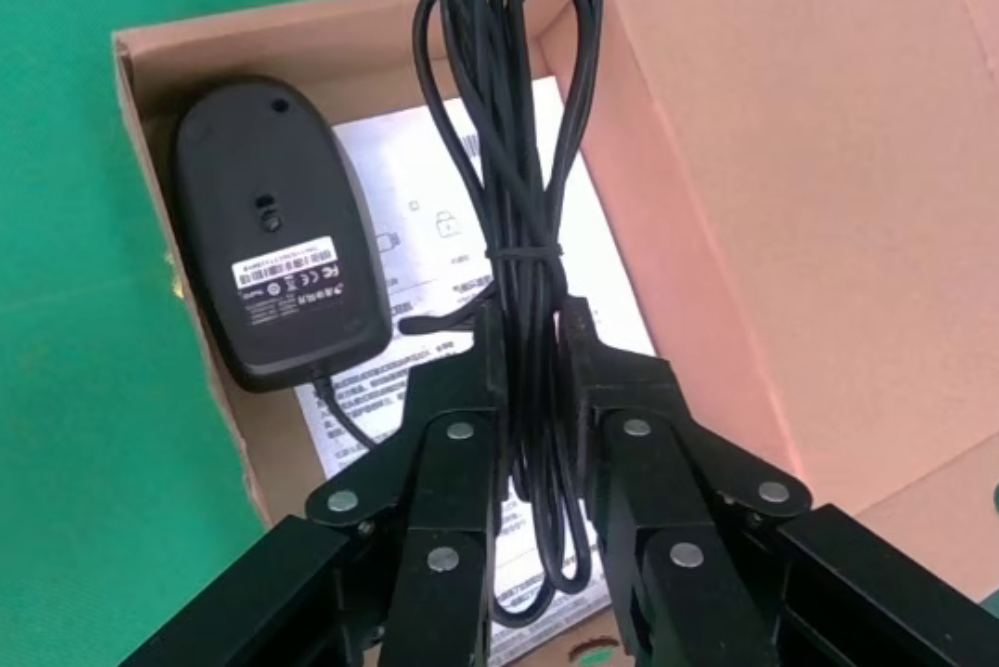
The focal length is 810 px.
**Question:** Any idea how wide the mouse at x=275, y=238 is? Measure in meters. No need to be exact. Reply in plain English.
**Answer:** The breadth of the mouse at x=275, y=238 is about 0.06m.

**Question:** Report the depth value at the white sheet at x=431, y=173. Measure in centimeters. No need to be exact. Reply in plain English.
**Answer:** The distance from the camera to the white sheet at x=431, y=173 is 32cm.

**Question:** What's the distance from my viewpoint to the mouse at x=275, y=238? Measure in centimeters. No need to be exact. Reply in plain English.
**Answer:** Looking through the camera, the mouse at x=275, y=238 is about 26cm away.

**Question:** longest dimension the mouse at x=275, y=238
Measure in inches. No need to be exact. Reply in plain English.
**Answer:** Judging from the image, the mouse at x=275, y=238 is about 4in long.

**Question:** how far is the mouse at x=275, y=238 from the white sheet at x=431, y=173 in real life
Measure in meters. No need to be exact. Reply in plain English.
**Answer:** The direct distance between the white sheet at x=431, y=173 and the mouse at x=275, y=238 works out to 0.09m.

